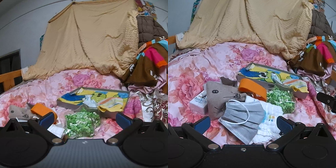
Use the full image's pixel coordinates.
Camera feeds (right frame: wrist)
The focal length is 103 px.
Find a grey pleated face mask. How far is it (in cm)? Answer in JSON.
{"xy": [242, 121], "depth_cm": 21.5}
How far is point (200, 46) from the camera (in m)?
0.686
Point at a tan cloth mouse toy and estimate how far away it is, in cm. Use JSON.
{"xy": [220, 97], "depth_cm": 23.9}
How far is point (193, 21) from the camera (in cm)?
82.3
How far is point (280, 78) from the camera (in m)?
0.611
